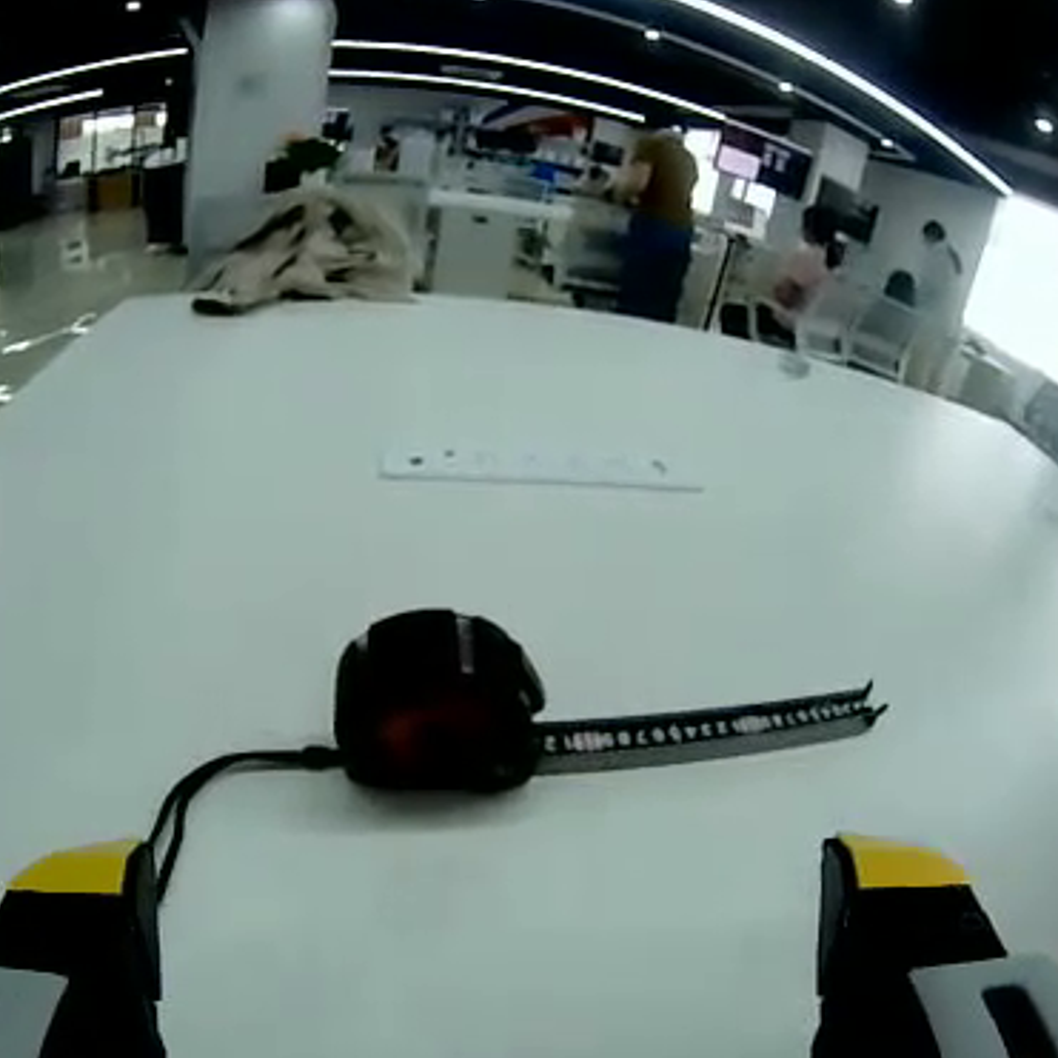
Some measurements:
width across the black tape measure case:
8.6 centimeters
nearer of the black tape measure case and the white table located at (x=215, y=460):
The black tape measure case
